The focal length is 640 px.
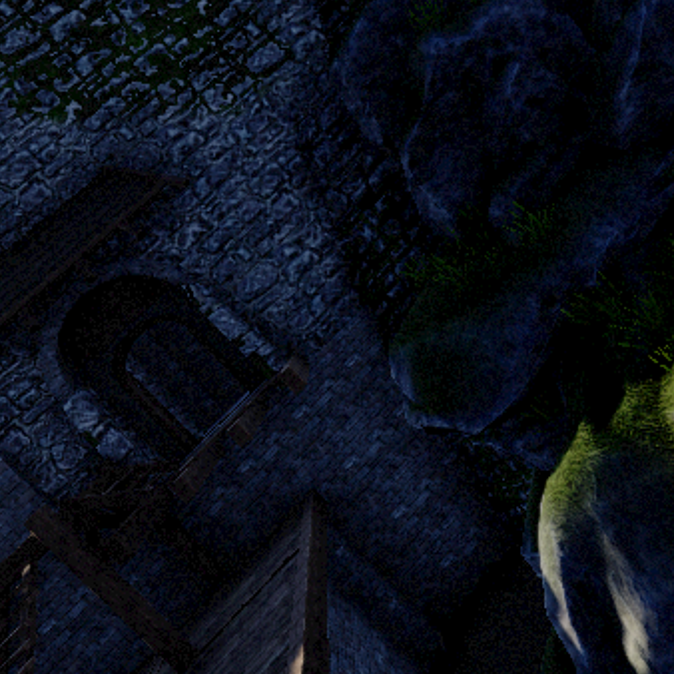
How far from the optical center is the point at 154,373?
19812 mm

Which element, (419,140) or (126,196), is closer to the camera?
(419,140)

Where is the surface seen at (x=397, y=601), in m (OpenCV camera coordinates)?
(1.35, 5.11, 13.71)

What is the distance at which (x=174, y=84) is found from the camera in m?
13.8

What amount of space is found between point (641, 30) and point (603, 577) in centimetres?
774

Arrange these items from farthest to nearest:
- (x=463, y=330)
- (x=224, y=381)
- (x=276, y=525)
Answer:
1. (x=224, y=381)
2. (x=276, y=525)
3. (x=463, y=330)

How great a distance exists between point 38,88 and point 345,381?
8853 mm

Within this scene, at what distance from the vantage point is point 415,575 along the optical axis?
47.5 feet

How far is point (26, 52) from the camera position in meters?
13.7

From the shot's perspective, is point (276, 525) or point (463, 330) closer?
point (463, 330)

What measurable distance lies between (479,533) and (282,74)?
11.0 m

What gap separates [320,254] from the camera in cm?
1409

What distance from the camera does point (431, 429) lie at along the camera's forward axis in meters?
10.6

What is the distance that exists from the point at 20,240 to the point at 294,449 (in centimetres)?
698

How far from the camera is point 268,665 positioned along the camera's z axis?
8.73m

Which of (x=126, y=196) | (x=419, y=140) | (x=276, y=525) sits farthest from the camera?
(x=276, y=525)

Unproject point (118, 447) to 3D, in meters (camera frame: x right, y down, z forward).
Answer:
(-4.15, 2.02, 14.08)

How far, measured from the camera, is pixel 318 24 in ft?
45.0

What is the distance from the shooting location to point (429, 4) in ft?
36.9

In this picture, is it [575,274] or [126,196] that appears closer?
[575,274]

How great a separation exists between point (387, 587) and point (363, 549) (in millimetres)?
902

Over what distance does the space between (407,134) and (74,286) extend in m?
7.52

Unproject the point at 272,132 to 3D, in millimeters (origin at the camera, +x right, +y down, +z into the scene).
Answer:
(-1372, -4541, 13889)
